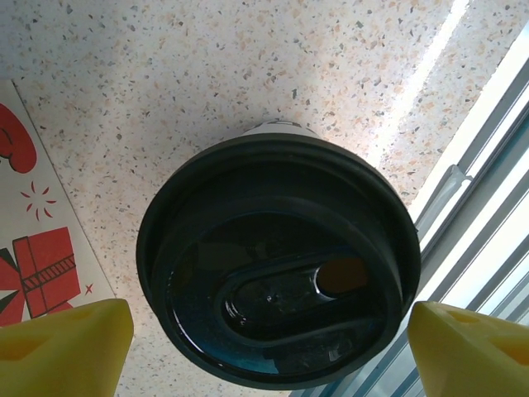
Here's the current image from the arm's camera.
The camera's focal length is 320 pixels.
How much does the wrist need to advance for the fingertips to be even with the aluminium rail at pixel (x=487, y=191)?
4.7 inches
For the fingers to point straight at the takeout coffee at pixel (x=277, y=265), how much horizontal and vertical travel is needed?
0.1 inches to the right, 0.7 inches up
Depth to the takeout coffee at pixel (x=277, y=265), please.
3.4 inches
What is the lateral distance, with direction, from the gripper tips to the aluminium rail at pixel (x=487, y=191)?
5.5 inches to the right
